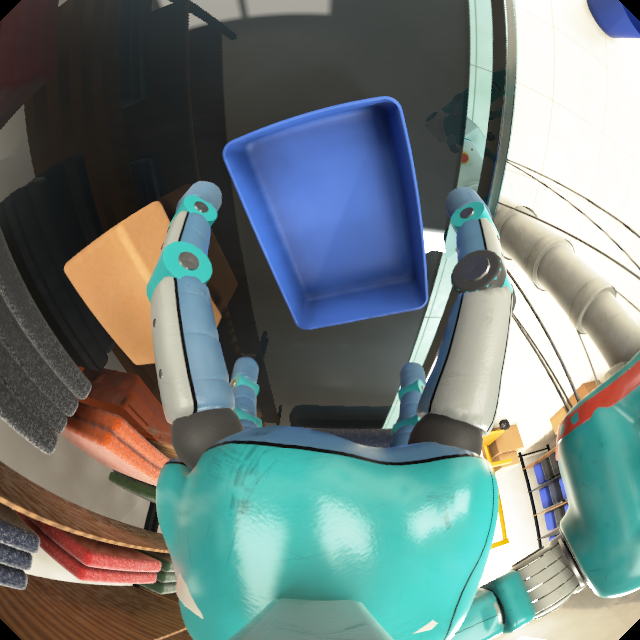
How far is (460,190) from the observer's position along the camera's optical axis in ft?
0.268

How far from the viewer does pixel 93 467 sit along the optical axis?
127.5cm

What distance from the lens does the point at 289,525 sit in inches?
0.96

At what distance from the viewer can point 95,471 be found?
1.284m

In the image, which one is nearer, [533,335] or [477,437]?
[477,437]

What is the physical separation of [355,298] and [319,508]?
27.8 cm

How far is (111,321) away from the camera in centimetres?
25.8

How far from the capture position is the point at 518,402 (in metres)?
2.134

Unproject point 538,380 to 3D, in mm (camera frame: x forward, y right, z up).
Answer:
(1886, 2108, -584)

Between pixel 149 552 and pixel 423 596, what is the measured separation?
140.9 centimetres

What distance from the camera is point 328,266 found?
290mm

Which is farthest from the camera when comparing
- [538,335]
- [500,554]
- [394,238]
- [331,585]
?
[500,554]

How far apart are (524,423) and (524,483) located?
230.1 centimetres

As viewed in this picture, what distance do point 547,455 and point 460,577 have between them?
4.974 meters

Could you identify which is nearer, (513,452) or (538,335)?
(538,335)

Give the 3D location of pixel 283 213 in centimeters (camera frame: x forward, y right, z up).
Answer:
(25.1, -3.7, 10.8)

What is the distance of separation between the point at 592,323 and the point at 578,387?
10.703ft

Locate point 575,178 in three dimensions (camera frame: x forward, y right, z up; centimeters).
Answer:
(77.7, 135.7, 75.2)

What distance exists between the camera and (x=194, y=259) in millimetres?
62

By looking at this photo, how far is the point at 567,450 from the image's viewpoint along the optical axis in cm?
20.1

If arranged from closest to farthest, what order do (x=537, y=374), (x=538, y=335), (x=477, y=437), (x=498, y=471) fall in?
(x=477, y=437)
(x=538, y=335)
(x=537, y=374)
(x=498, y=471)

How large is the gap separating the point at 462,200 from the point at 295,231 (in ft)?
0.682

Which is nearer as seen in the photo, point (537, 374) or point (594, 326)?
point (594, 326)
